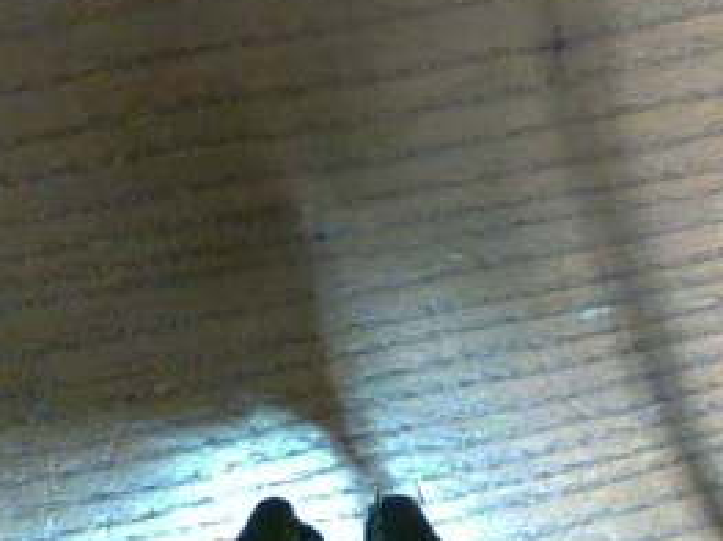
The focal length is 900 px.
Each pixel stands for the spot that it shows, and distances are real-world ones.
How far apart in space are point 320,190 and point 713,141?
0.05 meters

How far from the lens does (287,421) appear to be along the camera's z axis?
0.11 m

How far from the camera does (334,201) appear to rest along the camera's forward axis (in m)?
0.11

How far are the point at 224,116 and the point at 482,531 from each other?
0.216 ft

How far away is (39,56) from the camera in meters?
0.10

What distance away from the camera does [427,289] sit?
0.376 ft

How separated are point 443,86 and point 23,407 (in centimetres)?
6.4

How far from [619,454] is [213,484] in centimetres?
5.6

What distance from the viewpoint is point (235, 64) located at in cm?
10.3

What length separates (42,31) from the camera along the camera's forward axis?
9.8 cm

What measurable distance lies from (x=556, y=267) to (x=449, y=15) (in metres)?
0.04

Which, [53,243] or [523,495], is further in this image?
[523,495]

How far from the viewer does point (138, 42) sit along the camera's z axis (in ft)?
0.33

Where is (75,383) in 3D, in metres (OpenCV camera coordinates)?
(-0.035, 0.013, 0.107)

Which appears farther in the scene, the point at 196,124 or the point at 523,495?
the point at 523,495

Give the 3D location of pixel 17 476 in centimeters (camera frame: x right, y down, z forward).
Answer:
(-4.2, 2.5, 10.8)

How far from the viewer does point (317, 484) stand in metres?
0.12

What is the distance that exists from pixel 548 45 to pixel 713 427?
0.195 feet

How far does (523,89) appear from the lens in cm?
11.2

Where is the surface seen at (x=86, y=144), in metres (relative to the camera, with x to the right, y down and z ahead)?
(-0.032, -0.015, 0.102)
